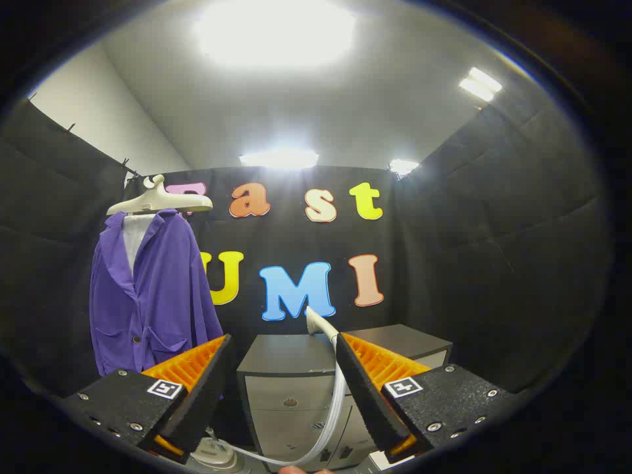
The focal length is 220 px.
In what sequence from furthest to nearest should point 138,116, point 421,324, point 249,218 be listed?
point 138,116 → point 249,218 → point 421,324

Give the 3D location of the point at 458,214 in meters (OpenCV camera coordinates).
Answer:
(0.641, -0.121, 0.808)

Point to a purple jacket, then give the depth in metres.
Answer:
(153, 296), 0.368 metres

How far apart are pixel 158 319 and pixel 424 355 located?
591mm

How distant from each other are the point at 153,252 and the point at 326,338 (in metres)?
0.562

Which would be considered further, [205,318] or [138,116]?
[138,116]

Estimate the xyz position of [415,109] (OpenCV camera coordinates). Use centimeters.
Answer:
(139.8, -192.4, 215.1)

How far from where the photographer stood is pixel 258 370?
35.6 cm

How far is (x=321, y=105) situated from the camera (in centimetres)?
221.7

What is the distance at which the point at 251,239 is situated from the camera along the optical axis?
1062 mm

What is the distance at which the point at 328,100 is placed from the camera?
2128 millimetres

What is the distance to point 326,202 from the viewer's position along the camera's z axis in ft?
3.991

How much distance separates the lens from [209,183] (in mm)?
1111

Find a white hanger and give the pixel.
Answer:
(157,201)

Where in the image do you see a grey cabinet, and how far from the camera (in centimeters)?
(285, 395), 33.5 centimeters

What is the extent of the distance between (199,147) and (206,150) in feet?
0.441

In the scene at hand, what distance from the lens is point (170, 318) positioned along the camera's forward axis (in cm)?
36.9

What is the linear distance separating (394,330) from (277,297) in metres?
0.579

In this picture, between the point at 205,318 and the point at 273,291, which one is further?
the point at 273,291

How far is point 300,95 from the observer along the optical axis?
204.2 cm
